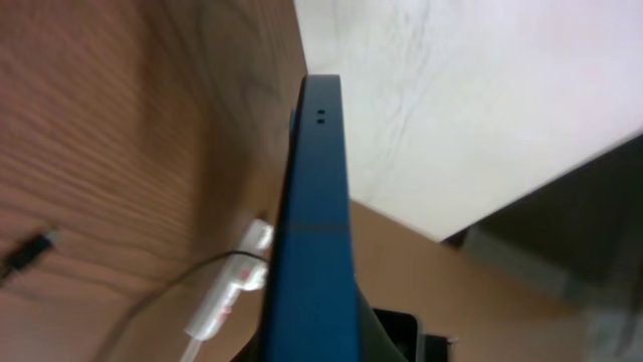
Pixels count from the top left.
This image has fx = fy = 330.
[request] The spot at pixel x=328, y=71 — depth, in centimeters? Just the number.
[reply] 42.9
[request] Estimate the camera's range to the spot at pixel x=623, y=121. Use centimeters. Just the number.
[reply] 28.2
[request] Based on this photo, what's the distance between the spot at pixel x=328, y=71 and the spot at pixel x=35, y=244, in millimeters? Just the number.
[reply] 345
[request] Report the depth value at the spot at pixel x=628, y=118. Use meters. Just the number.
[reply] 0.277
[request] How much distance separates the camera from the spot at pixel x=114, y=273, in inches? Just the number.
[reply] 11.6
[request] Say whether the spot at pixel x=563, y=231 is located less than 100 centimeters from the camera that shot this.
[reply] yep
